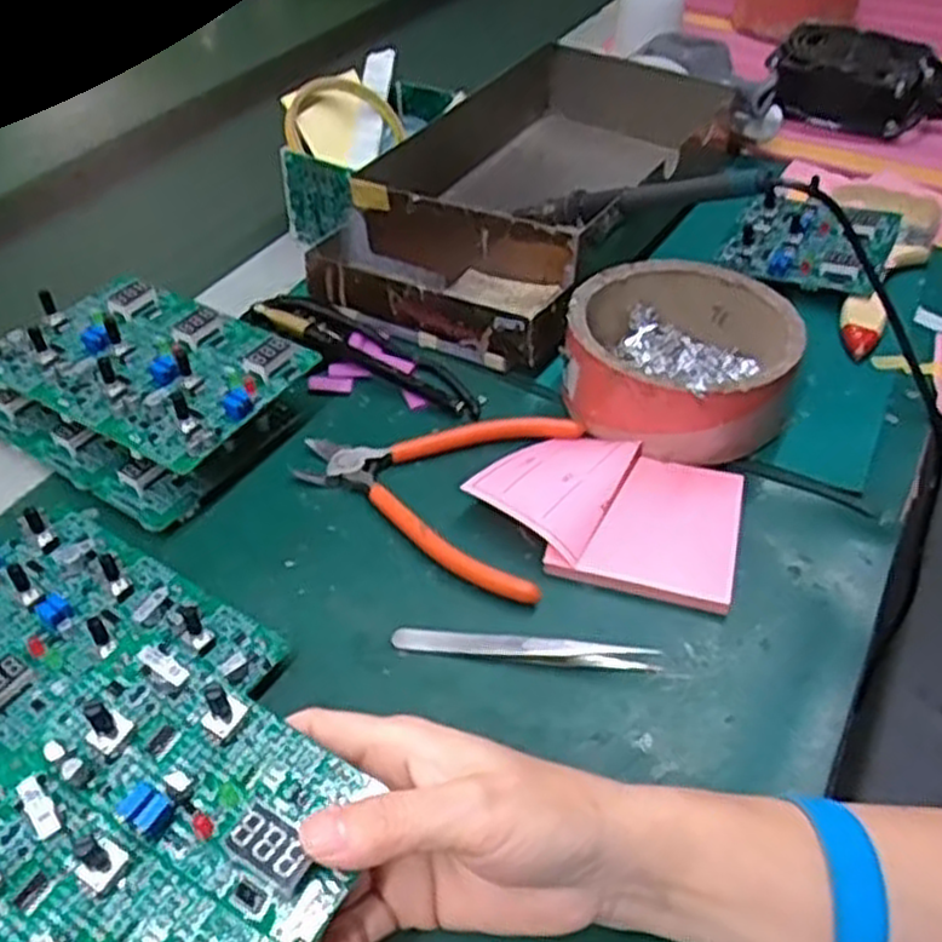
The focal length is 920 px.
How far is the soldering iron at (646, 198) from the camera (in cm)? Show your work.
Edge pixels: (518, 216), (773, 172)
Real size across the view ≈ 15.4 cm
Apparent size = sqrt((773 - 518)^2 + (216 - 172)^2) = 259 px
Distance = focal length * real size / apparent size = 920 * 15.4 / 259 = 54.7 cm
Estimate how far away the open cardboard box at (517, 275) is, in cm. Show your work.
Edge pixels: (309, 292), (733, 90)
Real size across the view ≈ 32.7 cm
Apparent size = sqrt((733 - 309)^2 + (292 - 90)^2) = 470 px
Distance = focal length * real size / apparent size = 920 * 32.7 / 470 = 64.0 cm
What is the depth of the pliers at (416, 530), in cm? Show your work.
Edge pixels: (310, 439), (578, 439)
Real size across the view ≈ 13.9 cm
Apparent size = 578 - 310 = 268 px
Distance = focal length * real size / apparent size = 920 * 13.9 / 268 = 47.7 cm
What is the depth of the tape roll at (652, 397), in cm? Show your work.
Edge pixels: (564, 350), (805, 350)
Real size across the view ≈ 13.3 cm
Apparent size = 805 - 564 = 241 px
Distance = focal length * real size / apparent size = 920 * 13.3 / 241 = 50.8 cm
